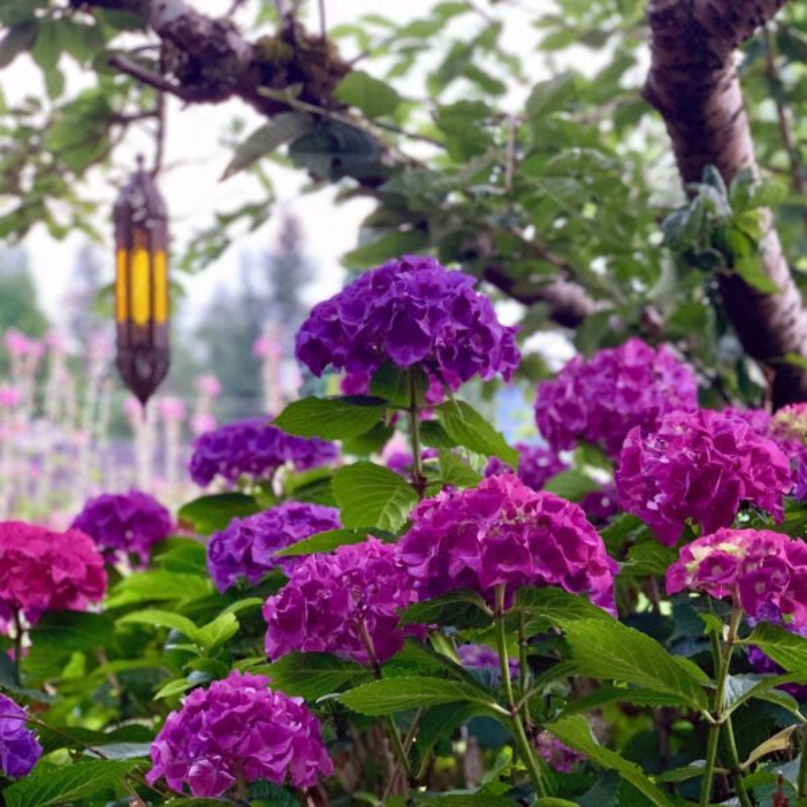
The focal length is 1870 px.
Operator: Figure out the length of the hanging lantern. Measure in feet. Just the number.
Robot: 1.2
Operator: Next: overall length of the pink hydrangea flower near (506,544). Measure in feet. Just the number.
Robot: 0.5
